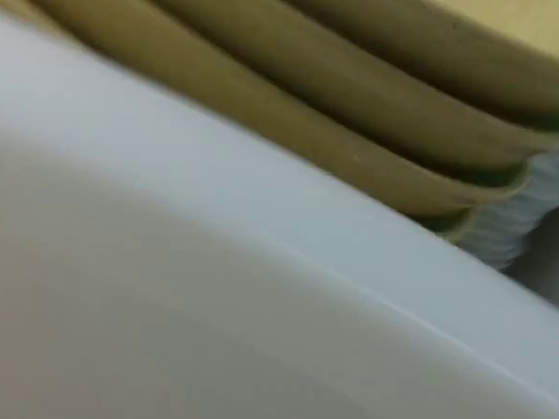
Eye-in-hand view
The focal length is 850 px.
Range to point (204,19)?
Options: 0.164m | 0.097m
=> 0.164m
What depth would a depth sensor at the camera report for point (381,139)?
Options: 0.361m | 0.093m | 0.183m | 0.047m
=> 0.183m
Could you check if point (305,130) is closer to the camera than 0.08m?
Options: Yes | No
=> No
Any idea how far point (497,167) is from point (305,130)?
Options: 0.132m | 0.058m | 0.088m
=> 0.058m
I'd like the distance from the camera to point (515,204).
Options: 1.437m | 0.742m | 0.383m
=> 0.383m
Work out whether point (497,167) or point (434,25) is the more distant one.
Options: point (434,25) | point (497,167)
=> point (497,167)
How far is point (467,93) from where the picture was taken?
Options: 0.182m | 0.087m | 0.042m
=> 0.182m
